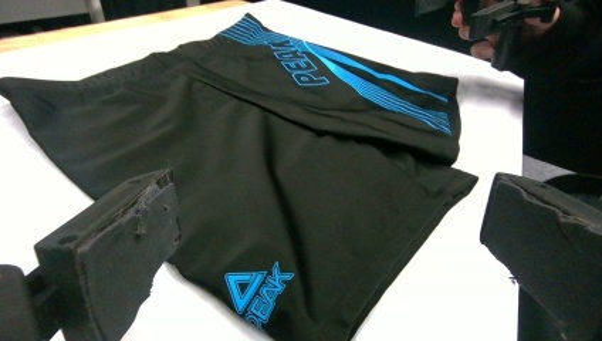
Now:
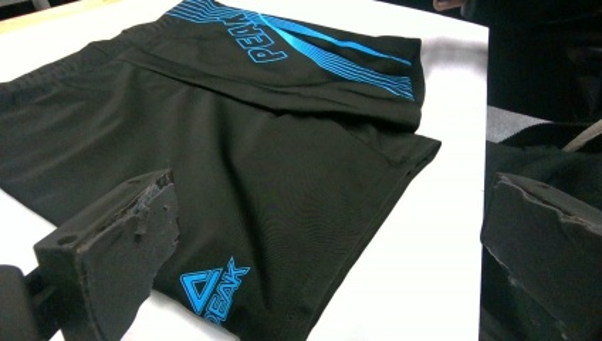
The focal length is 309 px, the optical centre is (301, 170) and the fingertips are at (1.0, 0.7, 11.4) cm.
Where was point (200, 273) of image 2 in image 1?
[245, 274]
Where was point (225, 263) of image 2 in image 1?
[269, 267]
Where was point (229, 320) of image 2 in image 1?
[270, 323]
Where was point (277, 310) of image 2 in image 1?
[317, 319]
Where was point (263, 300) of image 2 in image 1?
[305, 307]
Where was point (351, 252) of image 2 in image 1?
[388, 272]
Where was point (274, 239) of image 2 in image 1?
[315, 250]
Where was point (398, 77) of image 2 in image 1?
[436, 112]
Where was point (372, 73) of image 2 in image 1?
[411, 105]
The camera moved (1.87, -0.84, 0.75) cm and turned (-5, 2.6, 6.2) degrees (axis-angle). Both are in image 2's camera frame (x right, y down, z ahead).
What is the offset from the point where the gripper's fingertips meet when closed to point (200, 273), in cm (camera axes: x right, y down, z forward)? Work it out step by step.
Match in image 1: (245, 274)
Lens distortion: small
Corrected for the turn = (245, 274) rotated by (5, -2.6, -6.2) degrees = (242, 252)
Parallax in x = 242 - 200 = 42 px
Pixels from centre = 242 - 301 = -59 px
Depth = (focal length × move right - pixels from centre × move ahead) / parallax = (309 × 1.87 - (-59) × 0.75) / 42 = (577.83 - (-44.25)) / 42 = 622.08 / 42 = 14.8 cm
Right of the camera = (x - centre x) × depth / focal length = (200 - 301) × 14.8 / 309 = -4.8 cm
Down from the camera = (y - centre y) × depth / focal length = (273 - 170) × 14.8 / 309 = 4.9 cm
Offset = (right, down, depth) - fingertips = (-4.8, 4.9, 14.8) - (1.0, 0.7, 11.4) = (-5.8, 4.2, 3.4) cm
Between the fingers? no
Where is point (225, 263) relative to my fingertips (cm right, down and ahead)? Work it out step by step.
Match in image 1: (269, 267)
Lens distortion: small
Corrected for the turn = (269, 267) rotated by (5, -2.6, -6.2) degrees = (265, 242)
Parallax in x = 265 - 225 = 40 px
Pixels from centre = 265 - 301 = -36 px
Depth = (focal length × move right - pixels from centre × move ahead) / parallax = (309 × 1.87 - (-36) × 0.75) / 40 = (577.83 - (-27)) / 40 = 604.83 / 40 = 15.1 cm
Right of the camera = (x - centre x) × depth / focal length = (225 - 301) × 15.1 / 309 = -3.7 cm
Down from the camera = (y - centre y) × depth / focal length = (263 - 170) × 15.1 / 309 = 4.5 cm
Offset = (right, down, depth) - fingertips = (-3.7, 4.5, 15.1) - (1.0, 0.7, 11.4) = (-4.7, 3.8, 3.7) cm
Between the fingers? no
